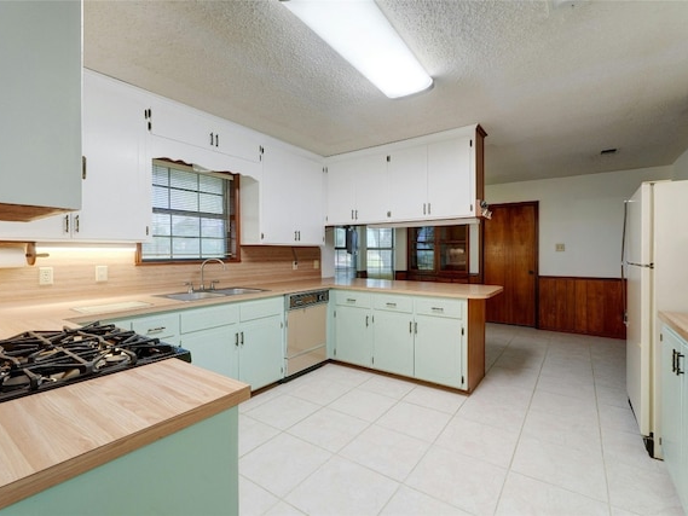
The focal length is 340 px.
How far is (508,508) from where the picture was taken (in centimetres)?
158

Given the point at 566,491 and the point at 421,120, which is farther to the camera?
the point at 421,120

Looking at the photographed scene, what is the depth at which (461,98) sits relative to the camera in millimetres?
2467

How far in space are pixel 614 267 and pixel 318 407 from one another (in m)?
4.53

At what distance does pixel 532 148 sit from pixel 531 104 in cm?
122

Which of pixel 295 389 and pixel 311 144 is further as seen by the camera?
pixel 311 144

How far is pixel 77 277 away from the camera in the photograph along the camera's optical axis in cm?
237

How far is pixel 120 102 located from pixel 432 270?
190 inches

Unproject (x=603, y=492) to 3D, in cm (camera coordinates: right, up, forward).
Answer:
(131, -119, 168)

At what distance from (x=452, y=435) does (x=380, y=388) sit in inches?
33.4

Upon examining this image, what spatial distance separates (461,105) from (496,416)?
236cm

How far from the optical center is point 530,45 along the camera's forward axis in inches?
72.0

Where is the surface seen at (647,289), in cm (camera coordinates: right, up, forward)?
(183, -19, 200)

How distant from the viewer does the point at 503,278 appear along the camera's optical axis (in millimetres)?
5353

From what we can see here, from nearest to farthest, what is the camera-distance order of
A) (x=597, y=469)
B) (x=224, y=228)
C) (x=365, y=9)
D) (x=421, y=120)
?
(x=365, y=9) < (x=597, y=469) < (x=421, y=120) < (x=224, y=228)

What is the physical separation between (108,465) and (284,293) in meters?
2.34

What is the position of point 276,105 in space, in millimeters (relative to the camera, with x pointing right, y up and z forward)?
(-526, 1185, 2627)

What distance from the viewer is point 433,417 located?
2.44 meters

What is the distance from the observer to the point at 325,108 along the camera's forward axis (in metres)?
2.65

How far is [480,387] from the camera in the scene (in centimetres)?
296

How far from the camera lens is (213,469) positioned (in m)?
0.84

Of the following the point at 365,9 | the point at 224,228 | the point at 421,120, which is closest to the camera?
the point at 365,9

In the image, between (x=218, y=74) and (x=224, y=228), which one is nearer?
(x=218, y=74)
